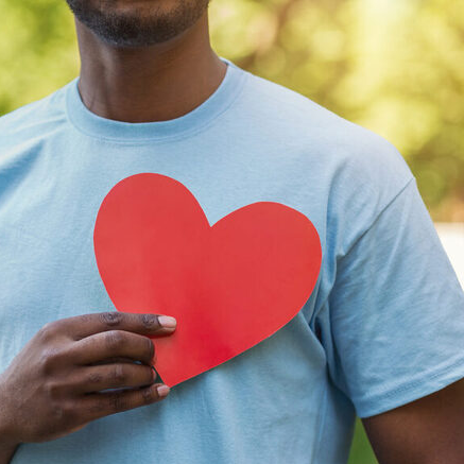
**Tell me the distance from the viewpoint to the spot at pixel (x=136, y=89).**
Roughly 103.5 centimetres.

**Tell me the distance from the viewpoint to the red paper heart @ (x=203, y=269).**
Roughly 96.5 centimetres.

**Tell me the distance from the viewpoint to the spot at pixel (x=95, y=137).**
Roughly 102.0 centimetres.

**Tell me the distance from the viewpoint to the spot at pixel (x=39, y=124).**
Roughly 106.0 centimetres.

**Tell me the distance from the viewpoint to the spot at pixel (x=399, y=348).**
Roughly 95.9 centimetres.

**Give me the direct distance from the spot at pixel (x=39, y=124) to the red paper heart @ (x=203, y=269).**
It's about 22.3 centimetres.

